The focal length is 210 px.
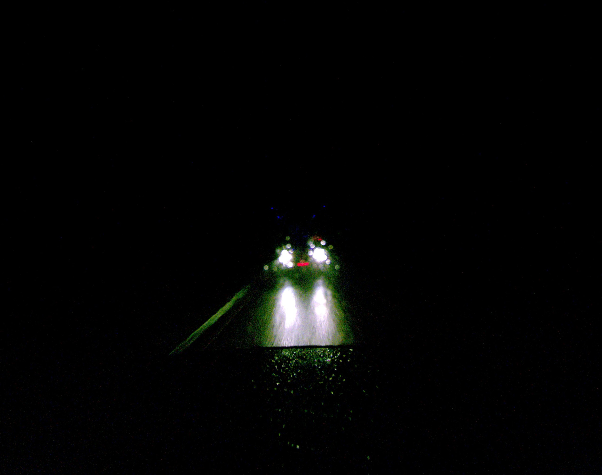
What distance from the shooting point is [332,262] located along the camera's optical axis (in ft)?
46.2

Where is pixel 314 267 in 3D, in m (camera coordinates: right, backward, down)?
(0.60, -9.91, 1.28)

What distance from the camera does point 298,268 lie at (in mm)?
9149

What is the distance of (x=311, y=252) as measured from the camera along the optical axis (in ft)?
34.6

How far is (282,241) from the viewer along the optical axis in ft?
216

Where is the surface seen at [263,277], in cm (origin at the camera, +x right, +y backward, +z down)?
(-168, -933, 167)

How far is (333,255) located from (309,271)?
1025 centimetres

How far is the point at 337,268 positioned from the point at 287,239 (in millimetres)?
68155

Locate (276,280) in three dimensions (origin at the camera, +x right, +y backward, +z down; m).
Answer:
(-1.05, -8.66, 1.69)

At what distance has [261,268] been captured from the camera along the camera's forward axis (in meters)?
11.8

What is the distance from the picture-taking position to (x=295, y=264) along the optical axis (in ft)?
30.5

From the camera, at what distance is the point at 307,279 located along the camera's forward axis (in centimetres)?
872

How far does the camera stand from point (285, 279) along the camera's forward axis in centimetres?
893

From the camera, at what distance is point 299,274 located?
984cm
